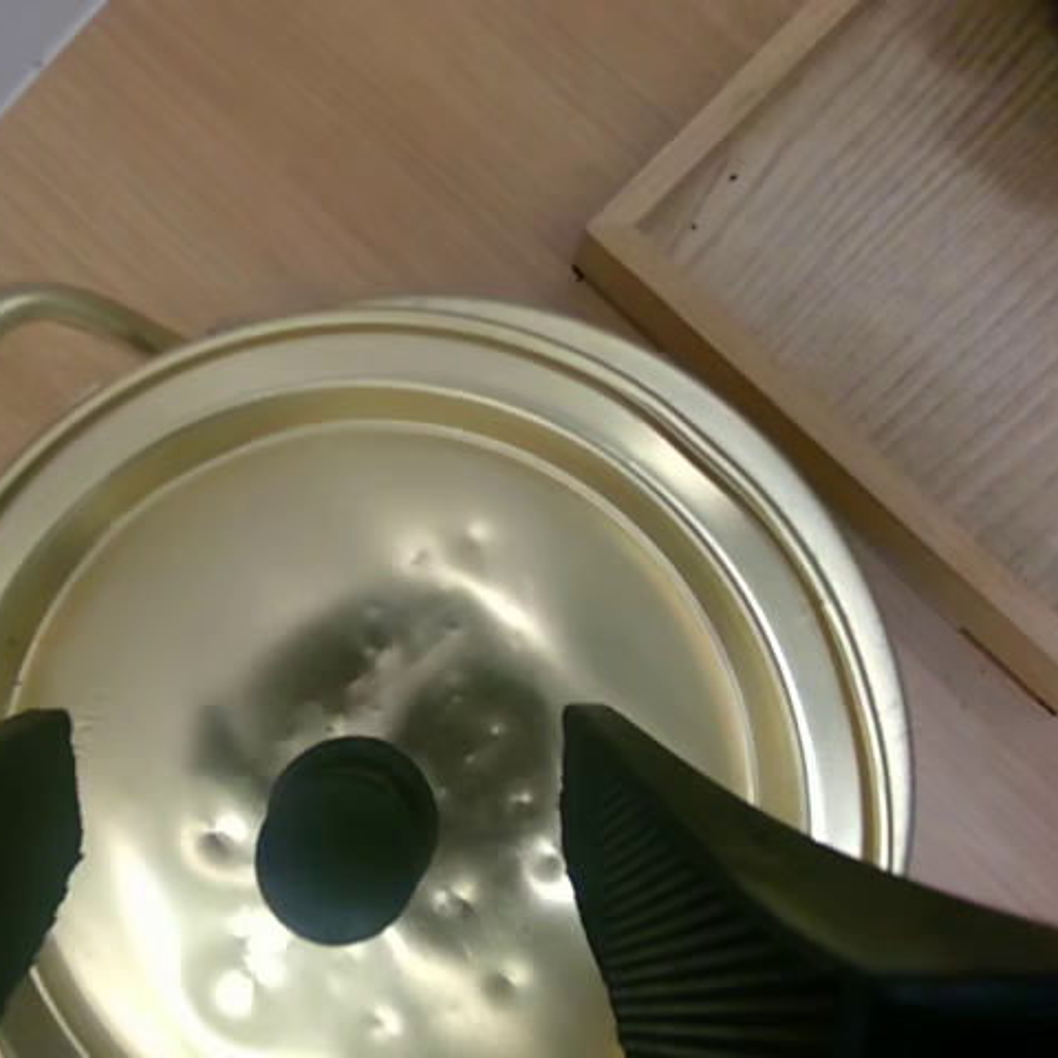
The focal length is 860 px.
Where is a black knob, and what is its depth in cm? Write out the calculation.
Pixel: (342, 838)
Opposite edges: (312, 942), (380, 739)
Apparent size = sqrt((380 - 312)^2 + (942 - 739)^2) = 214 px
Actual size: about 3.1 cm
Distance = focal length * actual size / apparent size = 860 * 3.1 / 214 = 12.5 cm
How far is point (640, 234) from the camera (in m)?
0.196
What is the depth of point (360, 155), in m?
0.230
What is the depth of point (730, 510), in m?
0.145
